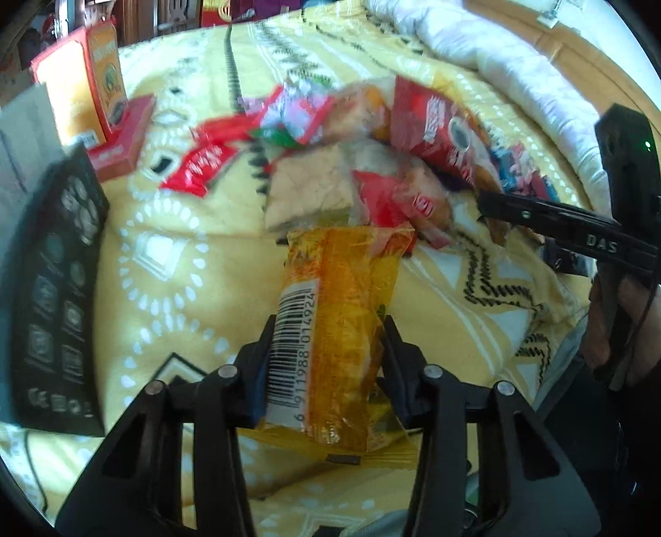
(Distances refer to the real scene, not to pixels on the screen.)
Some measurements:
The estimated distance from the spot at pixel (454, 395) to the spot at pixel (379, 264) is 6.1 cm.
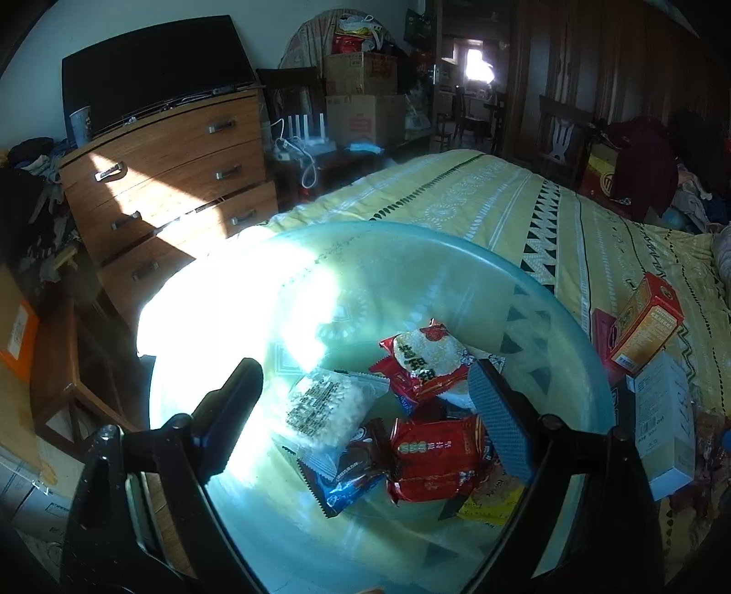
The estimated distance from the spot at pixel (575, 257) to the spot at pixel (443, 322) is 44.2 cm.
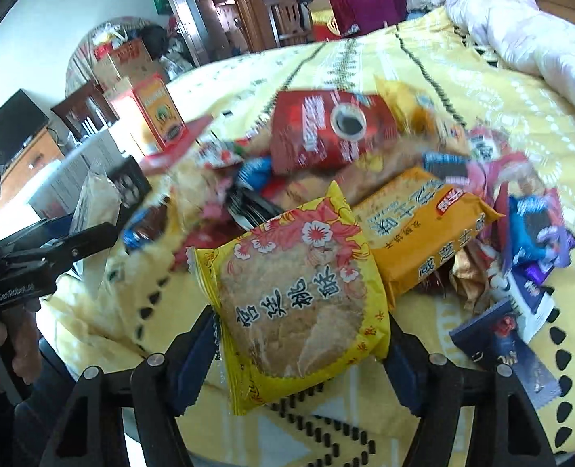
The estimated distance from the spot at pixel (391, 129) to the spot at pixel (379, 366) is 17.3 cm.
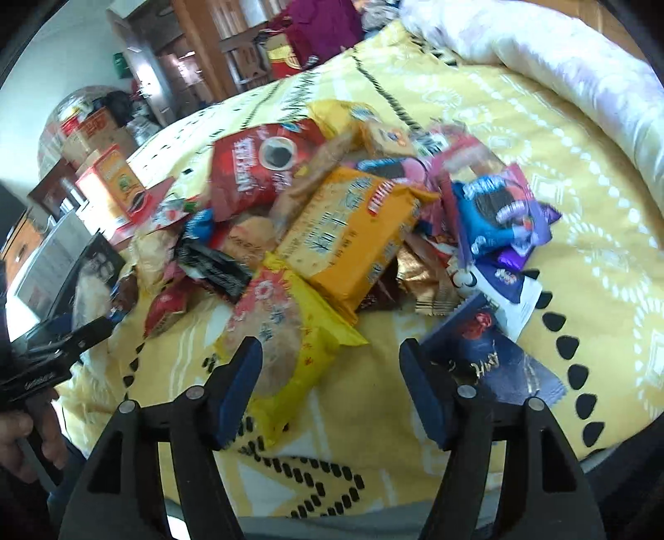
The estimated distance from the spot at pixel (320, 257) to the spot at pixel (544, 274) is 14.5 cm.
